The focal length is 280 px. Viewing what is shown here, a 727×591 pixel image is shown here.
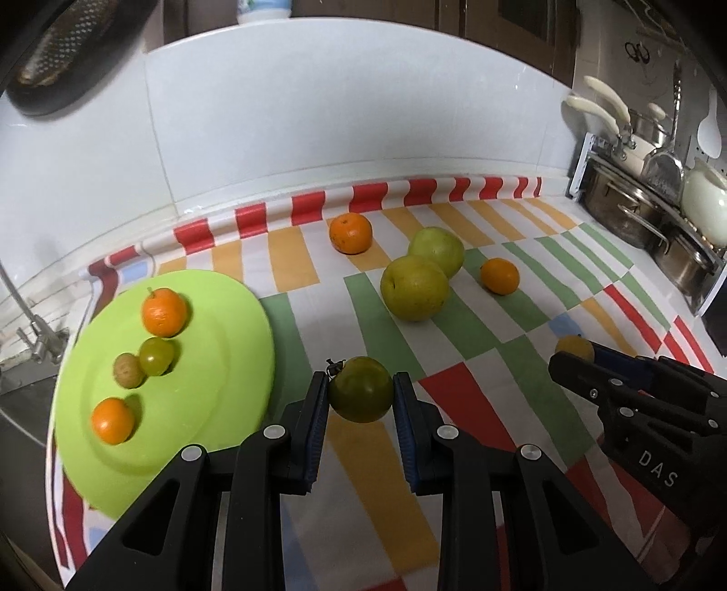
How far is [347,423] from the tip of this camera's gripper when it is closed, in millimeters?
44

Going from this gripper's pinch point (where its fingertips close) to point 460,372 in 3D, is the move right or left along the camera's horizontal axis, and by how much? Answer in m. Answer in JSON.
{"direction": "right", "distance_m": 0.070}

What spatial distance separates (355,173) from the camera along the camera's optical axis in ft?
1.025

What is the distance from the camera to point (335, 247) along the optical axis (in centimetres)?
26.9

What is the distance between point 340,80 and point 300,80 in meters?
0.043

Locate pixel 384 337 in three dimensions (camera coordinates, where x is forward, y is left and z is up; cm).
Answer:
(20.4, -1.8, -2.1)

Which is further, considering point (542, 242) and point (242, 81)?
point (542, 242)

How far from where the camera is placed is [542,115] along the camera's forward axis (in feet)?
1.050

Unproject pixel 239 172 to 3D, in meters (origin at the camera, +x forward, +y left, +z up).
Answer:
(0.262, 0.133, 0.152)

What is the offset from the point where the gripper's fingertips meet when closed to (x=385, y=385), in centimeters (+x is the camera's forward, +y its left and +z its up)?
(-2.0, -1.1, 0.4)

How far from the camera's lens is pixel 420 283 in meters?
0.186

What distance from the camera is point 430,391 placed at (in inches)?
6.79

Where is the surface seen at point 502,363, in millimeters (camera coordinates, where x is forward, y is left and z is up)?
(186, -106, -40)

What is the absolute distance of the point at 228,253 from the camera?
0.278 metres

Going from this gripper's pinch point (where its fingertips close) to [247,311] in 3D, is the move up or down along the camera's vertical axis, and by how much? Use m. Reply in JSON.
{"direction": "up", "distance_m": 0.033}

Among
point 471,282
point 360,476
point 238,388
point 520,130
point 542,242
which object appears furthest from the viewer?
point 520,130

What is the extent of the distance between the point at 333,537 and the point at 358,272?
0.210m

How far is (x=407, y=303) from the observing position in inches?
7.51

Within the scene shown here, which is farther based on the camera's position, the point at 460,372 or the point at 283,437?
the point at 460,372

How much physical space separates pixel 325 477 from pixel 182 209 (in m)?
0.306

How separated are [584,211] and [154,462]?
0.740m

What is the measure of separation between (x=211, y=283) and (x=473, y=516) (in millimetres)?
240

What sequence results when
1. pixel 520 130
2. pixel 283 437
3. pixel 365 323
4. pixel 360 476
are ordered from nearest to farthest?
pixel 283 437
pixel 360 476
pixel 365 323
pixel 520 130

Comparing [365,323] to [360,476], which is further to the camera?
[365,323]

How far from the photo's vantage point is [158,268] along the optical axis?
264 millimetres

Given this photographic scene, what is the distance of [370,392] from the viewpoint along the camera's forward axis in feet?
0.349

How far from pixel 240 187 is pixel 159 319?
178mm
